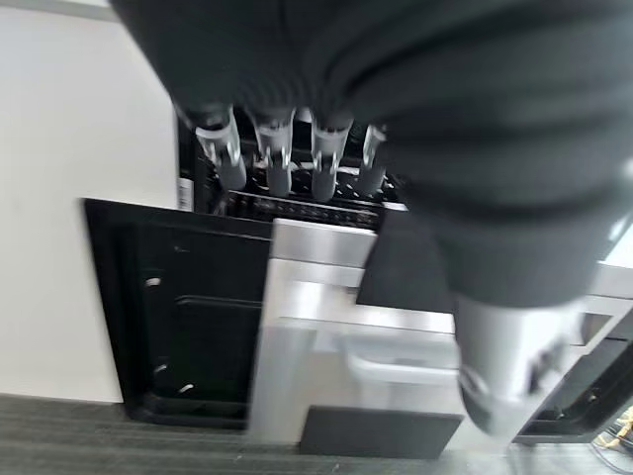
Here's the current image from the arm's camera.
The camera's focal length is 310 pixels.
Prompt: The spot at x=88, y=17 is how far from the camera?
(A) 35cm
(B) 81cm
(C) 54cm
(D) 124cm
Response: (A) 35cm

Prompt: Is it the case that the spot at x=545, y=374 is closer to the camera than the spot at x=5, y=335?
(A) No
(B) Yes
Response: (B) Yes

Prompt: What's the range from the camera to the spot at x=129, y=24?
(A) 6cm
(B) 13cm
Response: (A) 6cm

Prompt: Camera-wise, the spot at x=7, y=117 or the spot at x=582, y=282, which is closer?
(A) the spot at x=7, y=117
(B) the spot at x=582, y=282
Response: (B) the spot at x=582, y=282

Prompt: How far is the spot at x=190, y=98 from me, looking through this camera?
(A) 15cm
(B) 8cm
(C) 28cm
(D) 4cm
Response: (B) 8cm

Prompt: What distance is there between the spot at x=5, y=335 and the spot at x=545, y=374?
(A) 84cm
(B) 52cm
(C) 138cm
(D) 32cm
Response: (A) 84cm

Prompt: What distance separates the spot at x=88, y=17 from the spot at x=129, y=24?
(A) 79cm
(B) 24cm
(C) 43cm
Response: (C) 43cm

